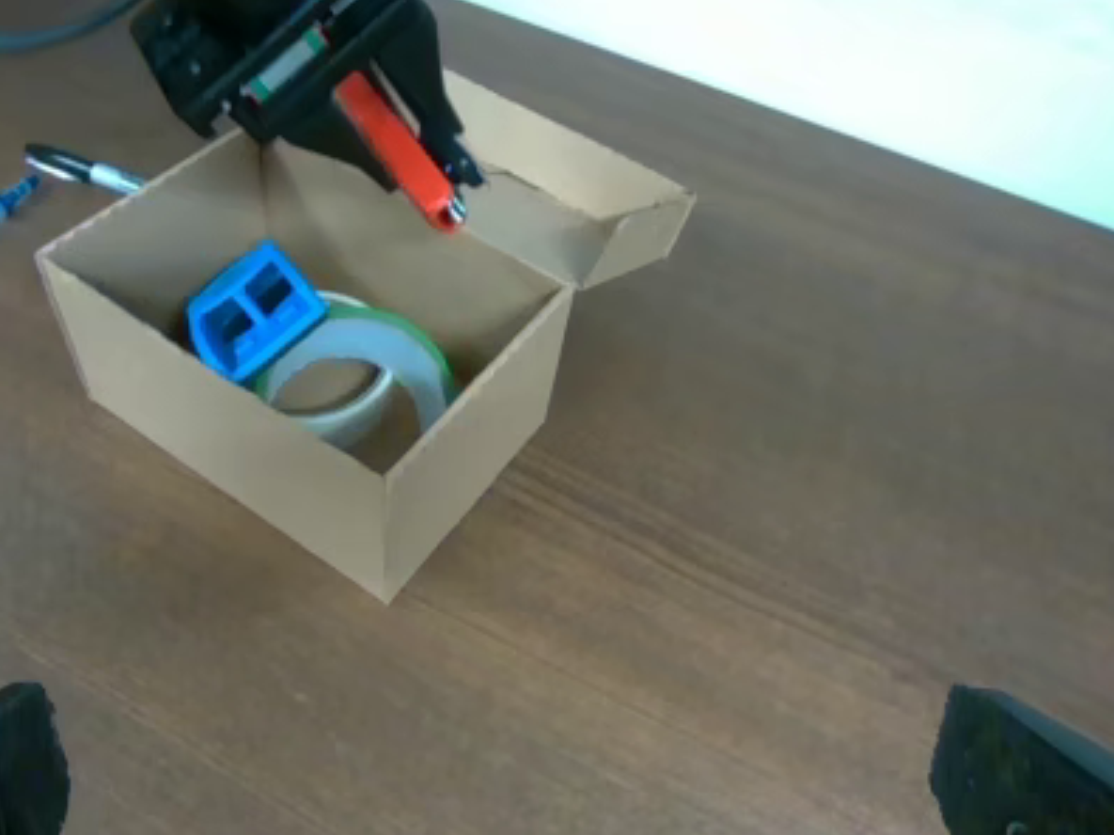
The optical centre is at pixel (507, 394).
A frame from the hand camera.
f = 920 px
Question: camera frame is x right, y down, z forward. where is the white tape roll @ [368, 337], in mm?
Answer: (-64, -26, 422)

